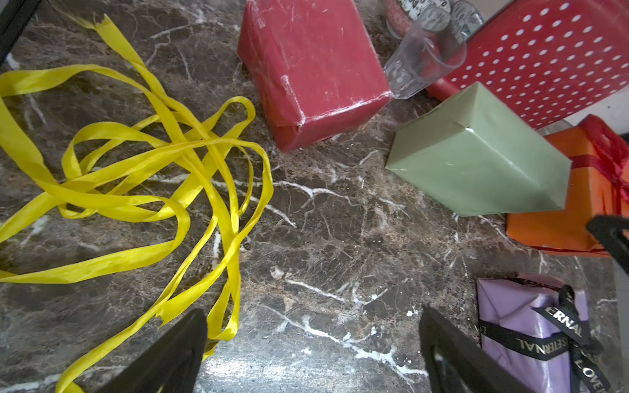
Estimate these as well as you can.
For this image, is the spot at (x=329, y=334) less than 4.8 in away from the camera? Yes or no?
no
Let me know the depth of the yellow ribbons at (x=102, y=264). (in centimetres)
20.3
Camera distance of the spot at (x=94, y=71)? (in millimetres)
228
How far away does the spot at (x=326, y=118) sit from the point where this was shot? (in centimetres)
22.8
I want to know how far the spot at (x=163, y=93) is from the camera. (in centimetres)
23.8
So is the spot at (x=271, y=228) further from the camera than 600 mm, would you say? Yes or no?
no
